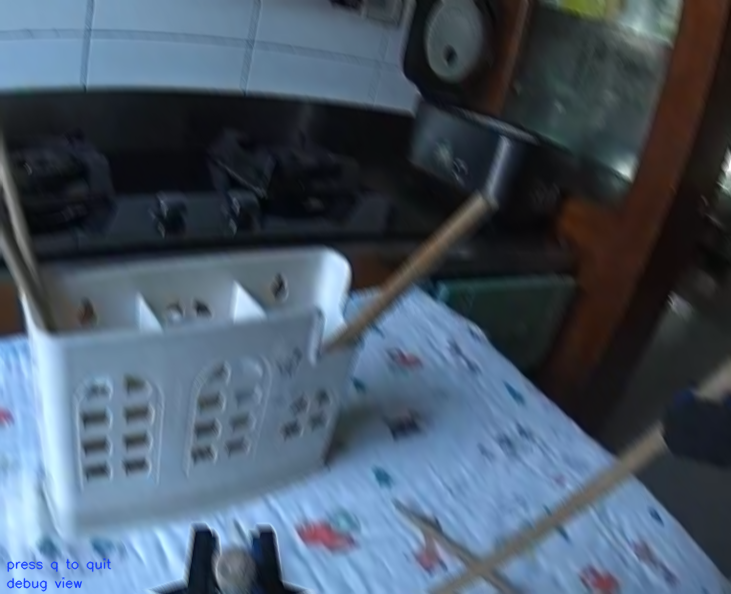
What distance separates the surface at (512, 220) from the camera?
~1140 mm
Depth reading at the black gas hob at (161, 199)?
~763 mm
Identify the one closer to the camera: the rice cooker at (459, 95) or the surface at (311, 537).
the surface at (311, 537)
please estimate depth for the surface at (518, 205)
~1126 mm
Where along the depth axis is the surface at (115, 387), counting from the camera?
~263 mm
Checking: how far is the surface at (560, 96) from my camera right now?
~1278 mm
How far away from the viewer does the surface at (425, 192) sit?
~1220 mm
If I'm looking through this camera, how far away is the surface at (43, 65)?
~903 mm
